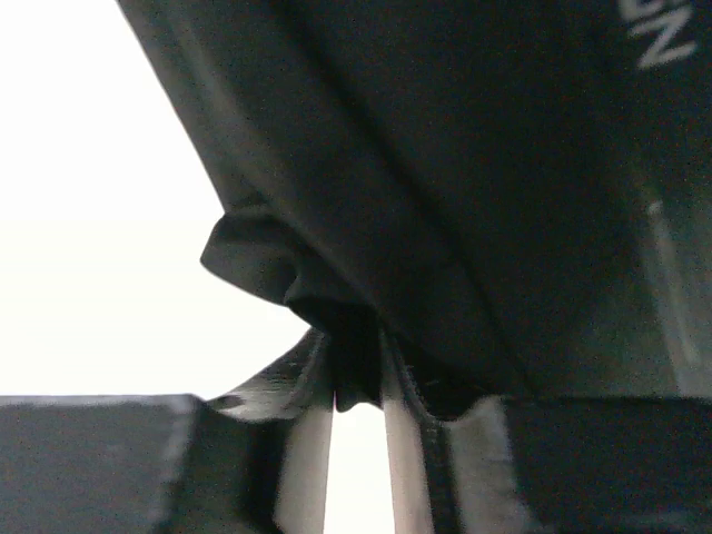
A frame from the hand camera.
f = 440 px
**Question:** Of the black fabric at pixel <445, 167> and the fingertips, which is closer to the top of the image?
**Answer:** The black fabric at pixel <445, 167>

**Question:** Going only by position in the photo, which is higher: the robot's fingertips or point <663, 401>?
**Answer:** The robot's fingertips

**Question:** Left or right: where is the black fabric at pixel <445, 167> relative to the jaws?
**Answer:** Right

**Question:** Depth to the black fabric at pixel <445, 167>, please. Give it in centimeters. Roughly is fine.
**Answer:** 11 cm

